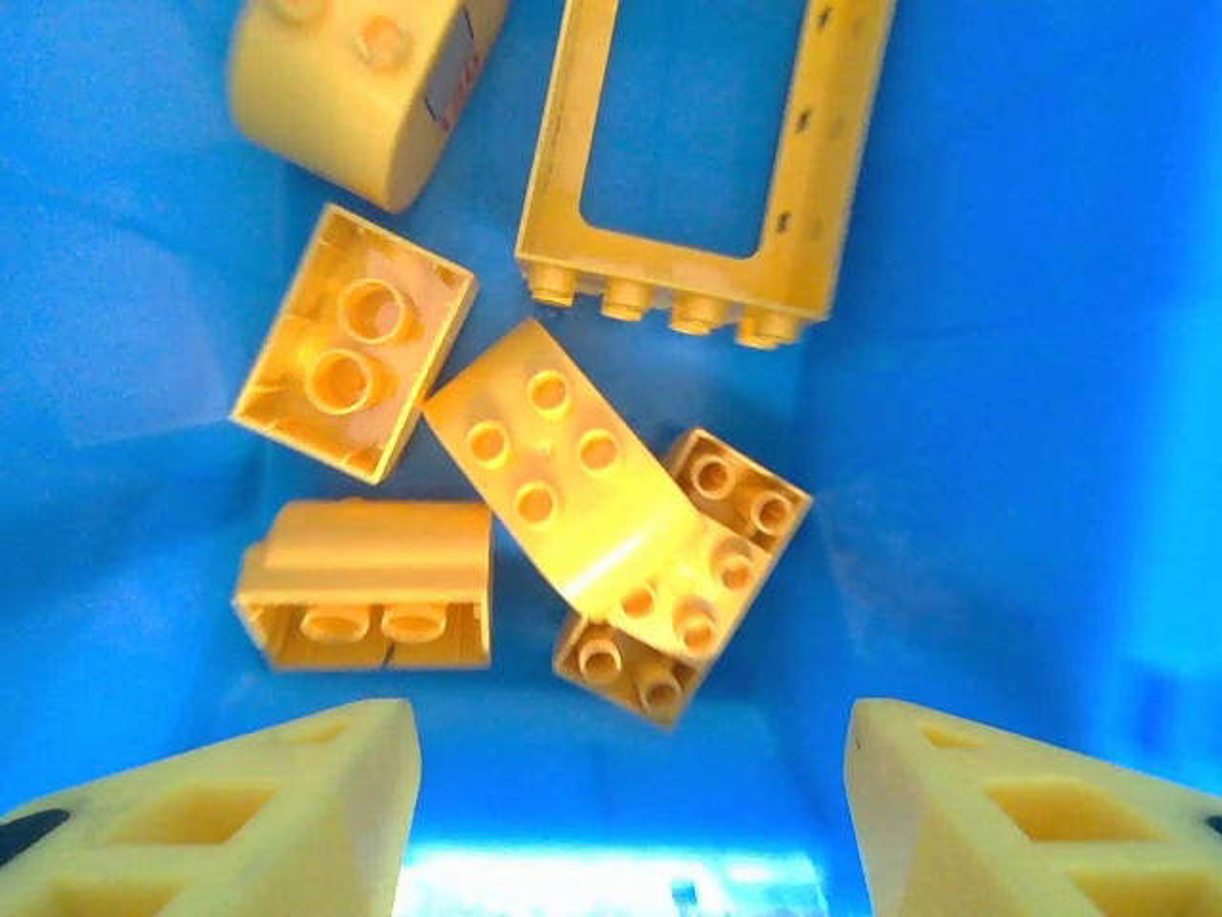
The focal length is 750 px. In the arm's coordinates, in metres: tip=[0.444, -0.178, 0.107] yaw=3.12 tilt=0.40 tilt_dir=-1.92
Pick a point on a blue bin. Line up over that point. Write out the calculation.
Blue bin: pixel (999, 419)
Spot straight below the gripper: (590, 611)
Gap right in the picture ~ 0.058 m
Gap up in the picture ~ 0.039 m
Picture right, in the arm's axes = (cos(yaw), sin(yaw)) = (cos(3.12), sin(3.12)) = (-1.000, 0.022)
Picture up, in the arm's axes = (-sin(yaw), cos(yaw)) = (-0.022, -1.000)
Move = gap right * picture right + gap up * picture up = 0.058 * (-1.000, 0.022) + 0.039 * (-0.022, -1.000) = (-0.059, -0.038) m
Goal = tip + move = (0.444, -0.178) + (-0.059, -0.038) = (0.385, -0.216) m
Length of the move = sqrt((-0.059)**2 + (-0.038)**2) = 0.070 m
Lined up before the move (within 0.02 m)? 0.070 >= 0.02, so no
